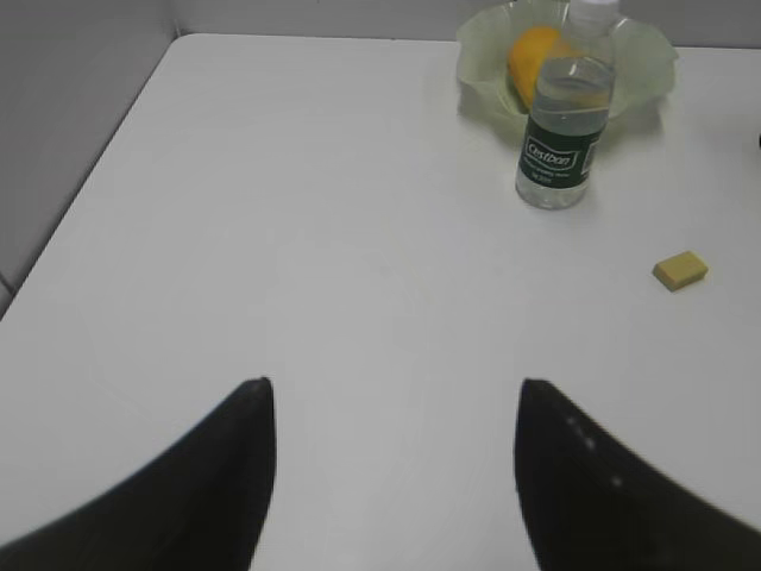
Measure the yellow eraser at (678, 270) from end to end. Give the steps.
Real size ~ 3.5 cm
Edge pixels: (658, 280), (702, 260)
Apparent size = sqrt((702 - 658)**2 + (280 - 260)**2) = 48 px
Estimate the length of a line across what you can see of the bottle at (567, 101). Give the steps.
Real size ~ 5.4 cm
Edge pixels: (535, 94), (608, 110)
Apparent size = sqrt((608 - 535)**2 + (110 - 94)**2) = 75 px
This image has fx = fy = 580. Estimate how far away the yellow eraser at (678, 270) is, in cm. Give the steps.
Depth = focal length * real size / apparent size = 580 * 3.5 / 48 = 42.3 cm
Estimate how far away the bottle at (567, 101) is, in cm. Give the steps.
Depth = focal length * real size / apparent size = 580 * 5.4 / 75 = 41.8 cm
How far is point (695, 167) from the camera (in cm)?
53.1
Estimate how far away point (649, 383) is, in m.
0.385
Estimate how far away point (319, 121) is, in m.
0.584
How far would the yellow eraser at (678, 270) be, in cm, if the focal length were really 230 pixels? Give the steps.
Depth = focal length * real size / apparent size = 230 * 3.5 / 48 = 16.8 cm
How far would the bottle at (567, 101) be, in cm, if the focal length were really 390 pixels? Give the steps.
Depth = focal length * real size / apparent size = 390 * 5.4 / 75 = 28.1 cm
